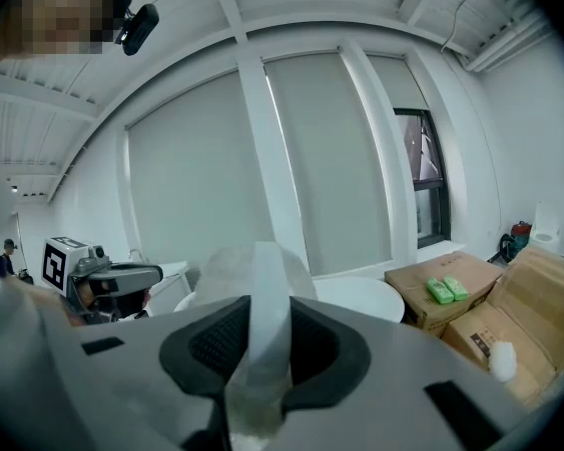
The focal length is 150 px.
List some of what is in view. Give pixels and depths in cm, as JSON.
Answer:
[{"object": "tub", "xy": [357, 297], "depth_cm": 80.8}]

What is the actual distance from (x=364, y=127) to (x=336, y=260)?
1138mm

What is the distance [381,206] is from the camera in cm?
114.4

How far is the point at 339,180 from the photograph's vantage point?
112.5 cm

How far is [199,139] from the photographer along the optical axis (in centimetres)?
107.2

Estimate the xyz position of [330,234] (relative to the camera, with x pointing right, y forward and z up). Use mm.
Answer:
(388, 1201, -74)

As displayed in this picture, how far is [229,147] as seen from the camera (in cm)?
107.7

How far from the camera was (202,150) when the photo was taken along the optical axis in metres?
1.087

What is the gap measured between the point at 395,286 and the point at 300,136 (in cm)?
122.0

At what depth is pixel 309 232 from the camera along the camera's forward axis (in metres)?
1.201

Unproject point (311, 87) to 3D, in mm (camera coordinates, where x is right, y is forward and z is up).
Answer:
(266, 992, 1159)

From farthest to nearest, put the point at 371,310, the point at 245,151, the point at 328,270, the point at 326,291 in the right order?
the point at 328,270, the point at 245,151, the point at 326,291, the point at 371,310

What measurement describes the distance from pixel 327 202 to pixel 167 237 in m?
1.470

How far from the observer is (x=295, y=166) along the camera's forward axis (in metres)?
1.114

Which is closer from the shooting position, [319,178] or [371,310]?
[371,310]

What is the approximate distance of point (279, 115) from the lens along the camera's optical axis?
1.044m

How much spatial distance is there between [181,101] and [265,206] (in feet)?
4.405

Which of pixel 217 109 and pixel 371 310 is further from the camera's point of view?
pixel 217 109
